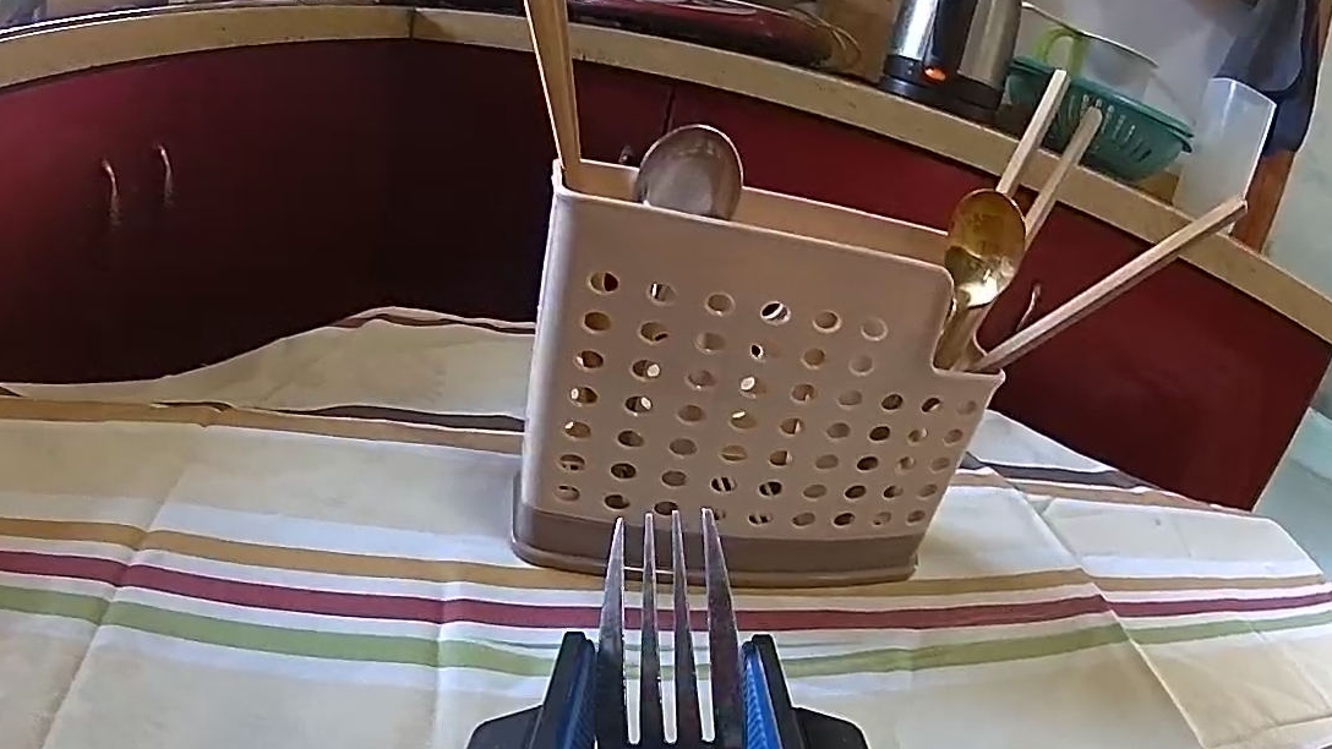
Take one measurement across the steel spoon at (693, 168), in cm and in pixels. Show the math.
True size ≈ 3.7 cm
Edges: (642, 157), (744, 180)
Size in pixels = √((744 − 642)² + (180 − 157)²) = 105 px
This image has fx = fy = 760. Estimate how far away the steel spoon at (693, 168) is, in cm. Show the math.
Distance from the camera = focal length × true size / size in pixels = 760 × 3.7 / 105 = 26.8 cm
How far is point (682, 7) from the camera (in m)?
0.741
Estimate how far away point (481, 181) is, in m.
0.814
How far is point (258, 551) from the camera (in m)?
0.259
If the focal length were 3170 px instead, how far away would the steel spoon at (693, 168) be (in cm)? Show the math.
Distance from the camera = focal length × true size / size in pixels = 3170 × 3.7 / 105 = 111.7 cm
